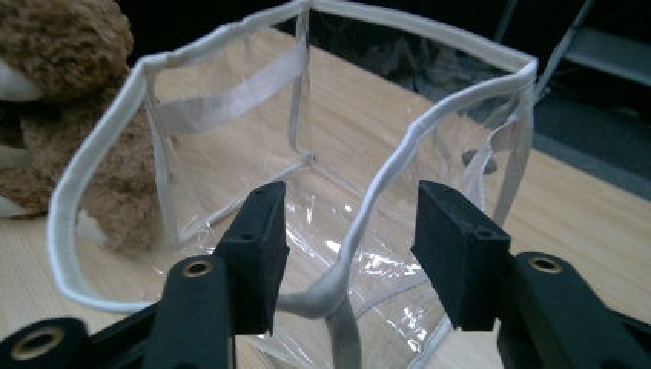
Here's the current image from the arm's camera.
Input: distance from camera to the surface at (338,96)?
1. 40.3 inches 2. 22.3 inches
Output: 2
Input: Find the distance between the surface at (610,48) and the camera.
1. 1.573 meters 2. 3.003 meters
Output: 1
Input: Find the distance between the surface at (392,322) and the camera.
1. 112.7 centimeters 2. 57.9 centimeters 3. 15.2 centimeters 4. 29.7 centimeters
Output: 4
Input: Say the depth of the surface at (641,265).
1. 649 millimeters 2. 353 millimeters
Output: 2
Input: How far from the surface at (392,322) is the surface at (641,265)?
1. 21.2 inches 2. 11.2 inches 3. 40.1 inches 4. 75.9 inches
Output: 2
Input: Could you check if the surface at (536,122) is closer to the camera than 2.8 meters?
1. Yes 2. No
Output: 1
